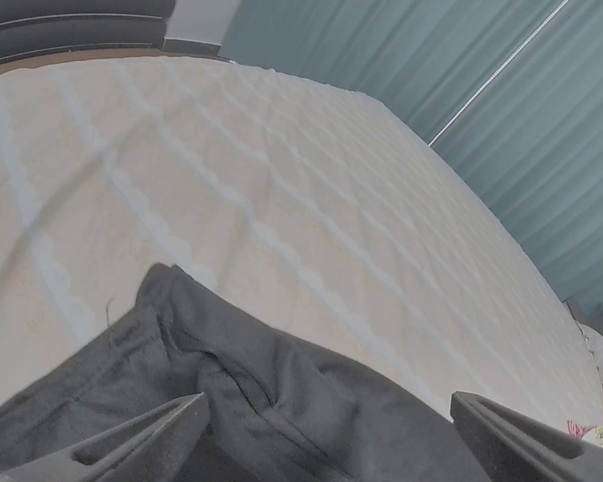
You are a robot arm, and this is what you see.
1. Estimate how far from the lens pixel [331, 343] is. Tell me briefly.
About 7.5 inches from the camera.
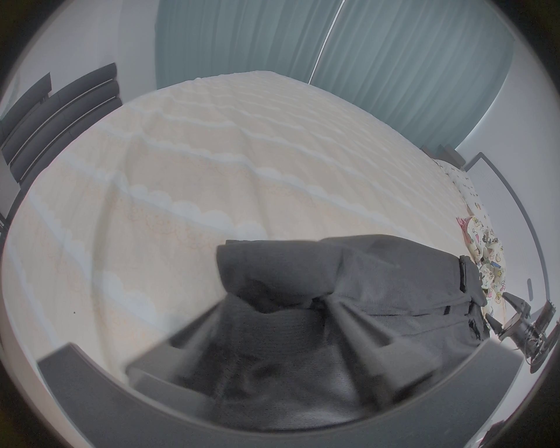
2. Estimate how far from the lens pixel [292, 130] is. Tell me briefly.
About 9.1 inches from the camera.
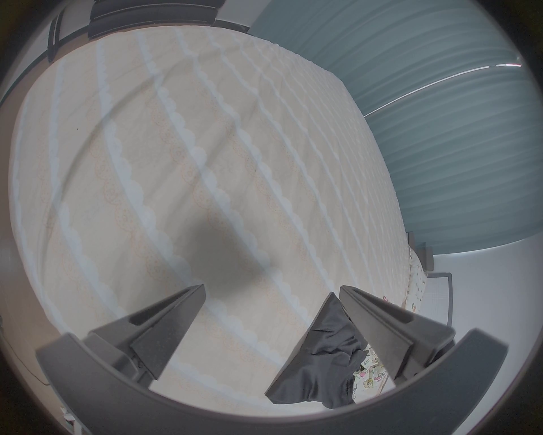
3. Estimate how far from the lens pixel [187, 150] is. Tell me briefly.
About 5.6 inches from the camera.
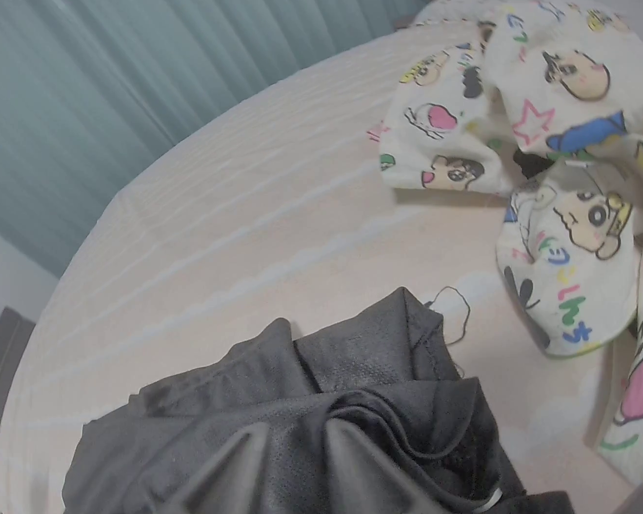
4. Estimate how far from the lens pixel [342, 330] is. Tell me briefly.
About 5.5 inches from the camera.
